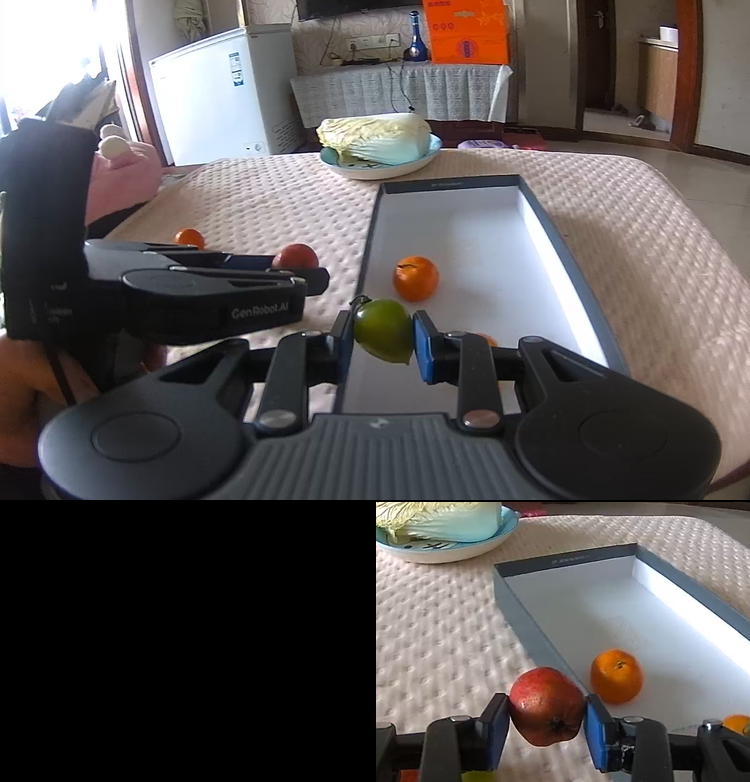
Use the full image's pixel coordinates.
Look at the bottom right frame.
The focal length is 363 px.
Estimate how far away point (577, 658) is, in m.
0.294
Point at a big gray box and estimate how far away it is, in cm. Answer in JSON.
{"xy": [645, 606], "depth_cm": 36.8}
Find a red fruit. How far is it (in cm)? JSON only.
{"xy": [547, 713], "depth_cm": 13.9}
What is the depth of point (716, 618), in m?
0.312
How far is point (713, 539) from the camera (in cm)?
56.9
